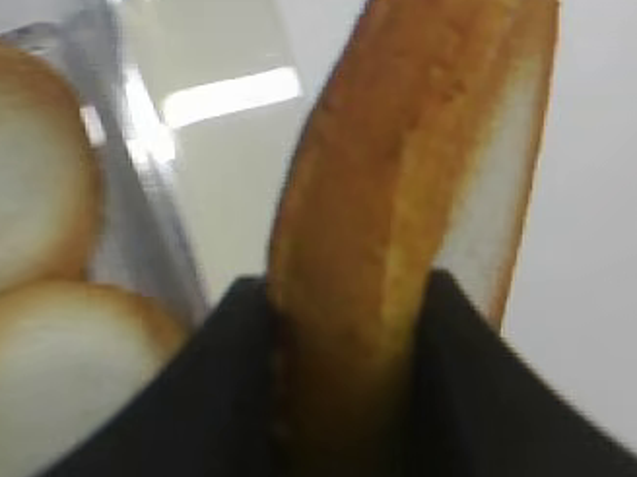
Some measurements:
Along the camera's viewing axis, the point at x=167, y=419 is 8 centimeters out.
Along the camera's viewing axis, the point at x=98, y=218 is 30 centimeters out.
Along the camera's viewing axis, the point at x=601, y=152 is 35 centimeters out.
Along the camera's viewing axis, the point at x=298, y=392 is 11 centimeters out.
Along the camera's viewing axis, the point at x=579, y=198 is 35 centimeters out.
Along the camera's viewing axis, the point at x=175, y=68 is 32 centimeters out.
